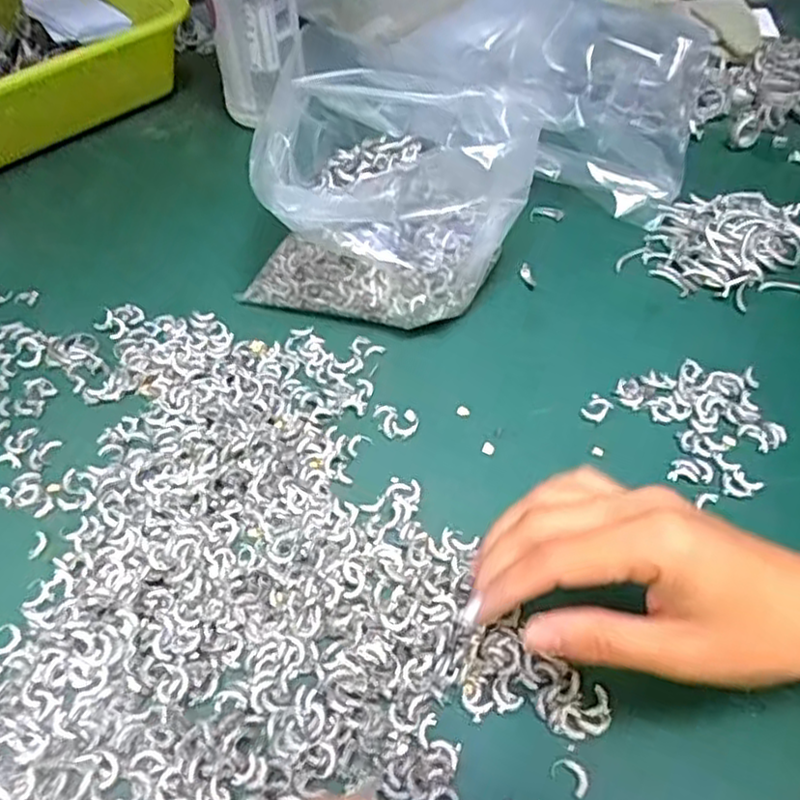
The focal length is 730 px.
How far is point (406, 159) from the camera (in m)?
0.389
